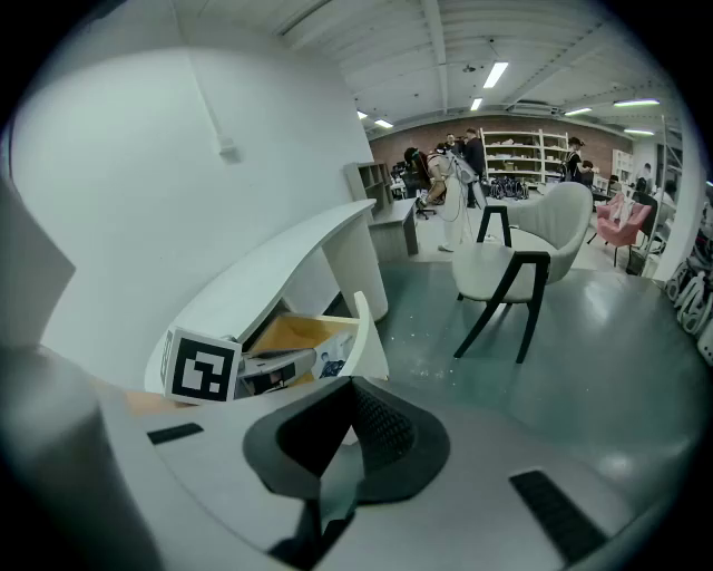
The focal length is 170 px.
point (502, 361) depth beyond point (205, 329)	38.4 cm.
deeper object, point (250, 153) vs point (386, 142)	Point (386, 142).
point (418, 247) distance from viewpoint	234.1 cm.
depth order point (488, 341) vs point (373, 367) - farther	Point (488, 341).
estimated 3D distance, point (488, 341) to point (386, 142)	583.5 cm.
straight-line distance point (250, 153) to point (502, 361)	178.4 cm.
